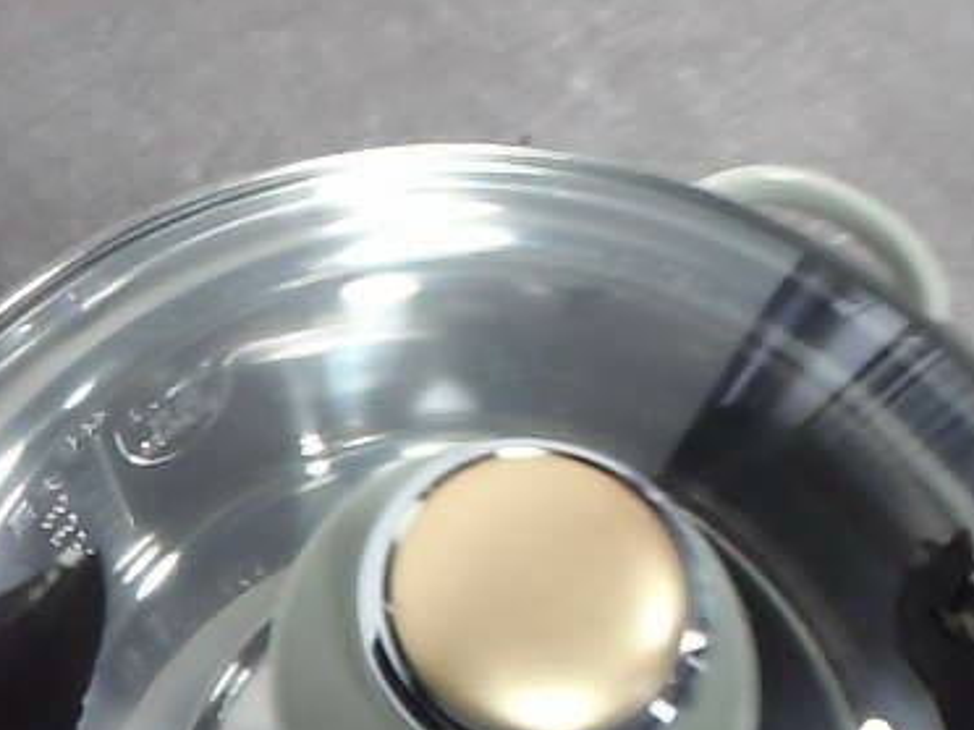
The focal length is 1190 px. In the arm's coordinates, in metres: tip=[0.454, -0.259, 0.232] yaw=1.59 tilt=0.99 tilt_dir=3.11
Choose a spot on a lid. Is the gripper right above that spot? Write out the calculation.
Lid: at (509, 482)
Where the gripper would land: (495, 667)
Offset right in the image: about 0.001 m
Offset up in the image: about 0.026 m
Image right, in the arm's axes = (cos(yaw), sin(yaw)) = (cos(1.59), sin(1.59)) = (-0.019, 1.000)
Image up, in the arm's axes = (-sin(yaw), cos(yaw)) = (-1.000, -0.019)
Move = offset right * image right + offset up * image up = 0.001 * (-0.019, 1.000) + 0.026 * (-1.000, -0.019) = (-0.026, 0.001) m
Goal = tip + move = (0.454, -0.259) + (-0.026, 0.001) = (0.428, -0.258) m
Length of the move = sqrt((-0.026)^2 + 0.001^2) = 0.026 m
Lined up (within 0.02 m)? 0.026 >= 0.02, so no
